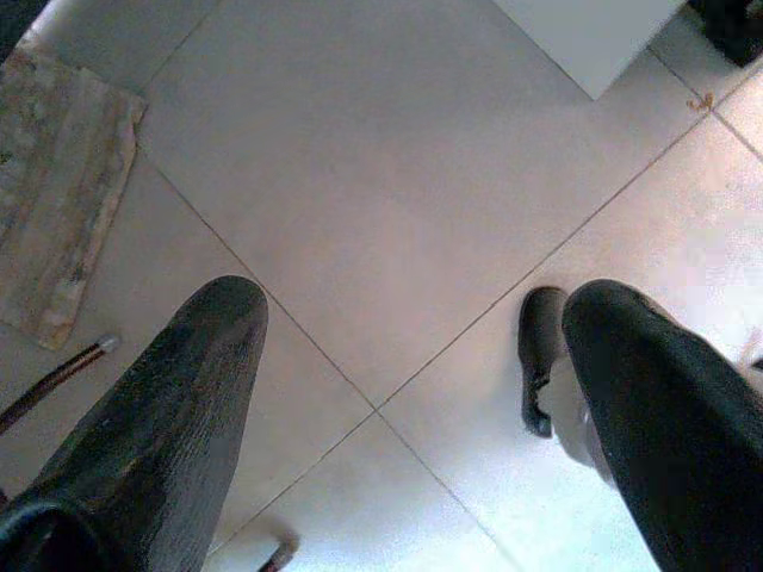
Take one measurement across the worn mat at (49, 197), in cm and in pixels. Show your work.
True span ≈ 39.3 cm
Edges: (22, 331), (77, 67)
Span in the image = √((77 - 22)² + (331 - 67)²) = 270 px
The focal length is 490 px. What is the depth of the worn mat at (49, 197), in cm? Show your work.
Distance = focal length × true span / span in the image = 490 × 39.3 / 270 = 71.3 cm
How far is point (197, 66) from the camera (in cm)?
67.9
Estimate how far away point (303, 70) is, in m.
0.646
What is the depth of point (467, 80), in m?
0.608
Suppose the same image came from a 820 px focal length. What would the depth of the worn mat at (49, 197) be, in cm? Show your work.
Distance = focal length × true span / span in the image = 820 × 39.3 / 270 = 119.4 cm
